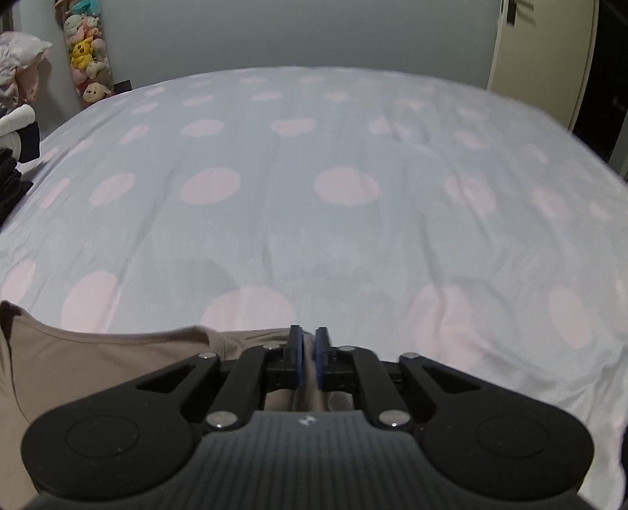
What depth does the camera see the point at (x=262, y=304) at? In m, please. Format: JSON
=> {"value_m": 0.211}
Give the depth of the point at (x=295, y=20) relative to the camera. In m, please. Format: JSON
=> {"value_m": 1.154}
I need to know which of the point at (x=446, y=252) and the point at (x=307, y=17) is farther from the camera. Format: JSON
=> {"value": "point at (x=307, y=17)"}
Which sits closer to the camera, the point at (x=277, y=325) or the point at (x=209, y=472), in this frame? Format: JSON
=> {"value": "point at (x=209, y=472)"}
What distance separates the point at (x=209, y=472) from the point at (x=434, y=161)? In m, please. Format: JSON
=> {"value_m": 0.399}
